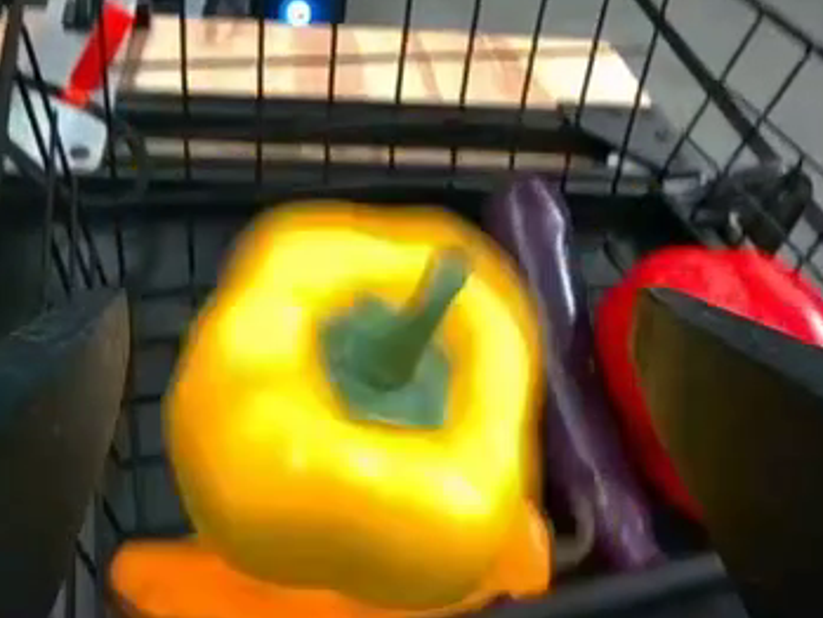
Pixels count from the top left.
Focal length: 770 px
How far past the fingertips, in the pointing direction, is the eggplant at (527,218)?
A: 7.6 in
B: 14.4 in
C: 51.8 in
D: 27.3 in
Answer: A
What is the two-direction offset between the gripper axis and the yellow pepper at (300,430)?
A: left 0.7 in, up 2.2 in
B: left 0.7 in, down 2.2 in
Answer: B
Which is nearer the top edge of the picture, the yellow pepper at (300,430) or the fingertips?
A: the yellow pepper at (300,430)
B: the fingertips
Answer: B
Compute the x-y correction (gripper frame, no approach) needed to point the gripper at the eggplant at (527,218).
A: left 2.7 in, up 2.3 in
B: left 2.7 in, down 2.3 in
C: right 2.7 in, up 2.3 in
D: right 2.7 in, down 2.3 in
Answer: D
